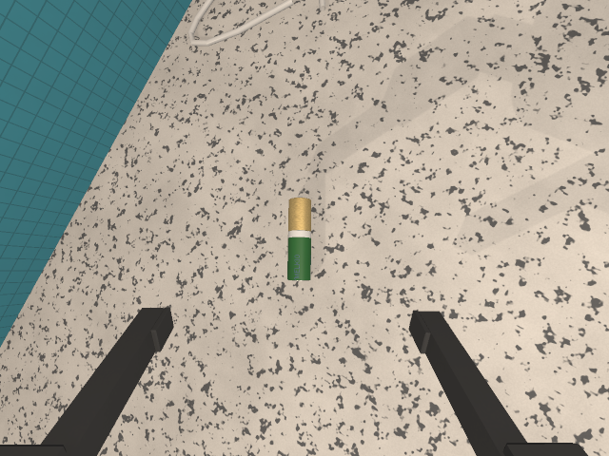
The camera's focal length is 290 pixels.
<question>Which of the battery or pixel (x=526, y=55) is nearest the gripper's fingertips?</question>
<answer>The battery</answer>
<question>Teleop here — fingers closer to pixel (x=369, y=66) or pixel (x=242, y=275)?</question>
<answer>Pixel (x=242, y=275)</answer>
